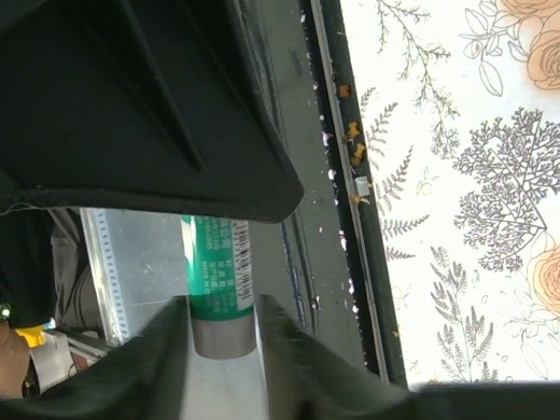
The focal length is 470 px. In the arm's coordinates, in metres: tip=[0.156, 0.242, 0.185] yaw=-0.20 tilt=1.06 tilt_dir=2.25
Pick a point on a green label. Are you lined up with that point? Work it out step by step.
Green label: pixel (217, 238)
Spot straight below the gripper: (497, 226)
Error right in the picture ~ 0.012 m (measured in the arm's xy plane; from this camera angle, the point appears left of the landing spot)
Error up in the picture ~ 0.027 m (measured in the arm's xy plane; from this camera angle, the point appears below the landing spot)
Picture right, in the arm's axes = (cos(yaw), sin(yaw)) = (cos(-0.20), sin(-0.20)) = (0.980, -0.199)
Picture up, in the arm's axes = (-sin(yaw), cos(yaw)) = (0.199, 0.980)
Move = error right * picture right + error up * picture up = 0.012 * (0.980, -0.199) + 0.027 * (0.199, 0.980) = (0.017, 0.024) m
Goal = tip + move = (0.156, 0.242) + (0.017, 0.024) = (0.173, 0.266) m
Length of the move = sqrt(0.017**2 + 0.024**2) = 0.029 m
Lined up (within 0.02 m)? 0.029 >= 0.02, so no
